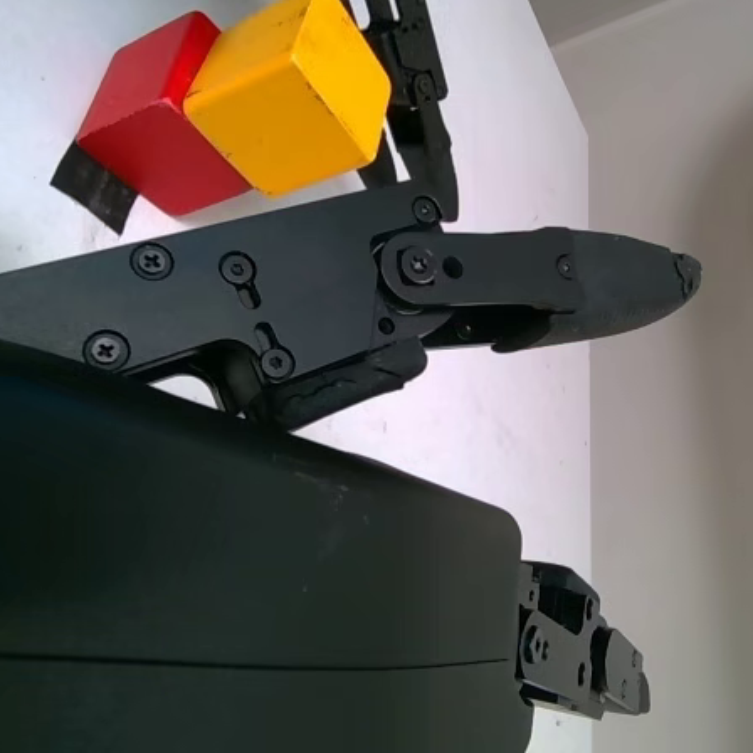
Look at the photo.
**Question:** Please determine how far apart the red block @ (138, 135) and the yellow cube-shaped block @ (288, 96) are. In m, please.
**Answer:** About 0.060 m apart.

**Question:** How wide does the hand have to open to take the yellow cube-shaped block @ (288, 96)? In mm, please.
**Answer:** Roughly 66 mm.

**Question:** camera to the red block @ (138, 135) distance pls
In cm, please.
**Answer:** Somewhere near 22.9 cm.

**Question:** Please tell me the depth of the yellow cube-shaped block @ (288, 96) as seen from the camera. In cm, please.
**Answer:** The depth is 21.1 cm.

